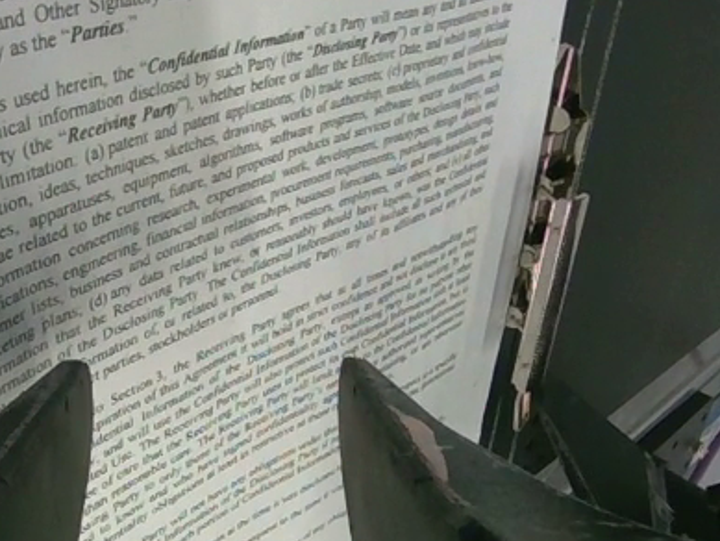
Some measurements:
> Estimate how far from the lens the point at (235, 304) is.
Roughly 18.7 cm from the viewpoint.
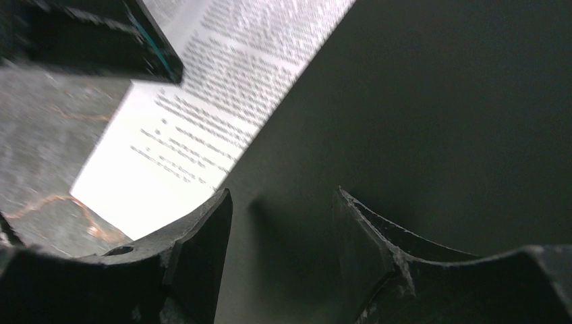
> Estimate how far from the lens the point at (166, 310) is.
Roughly 6.8 cm from the viewpoint.
